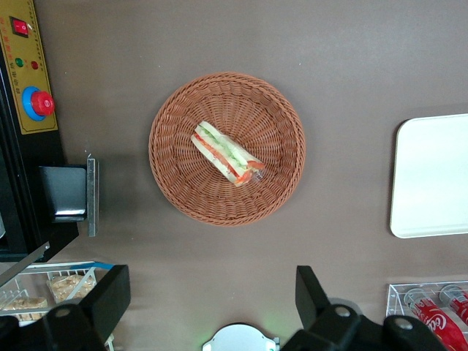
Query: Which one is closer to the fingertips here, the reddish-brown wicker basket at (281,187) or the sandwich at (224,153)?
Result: The sandwich
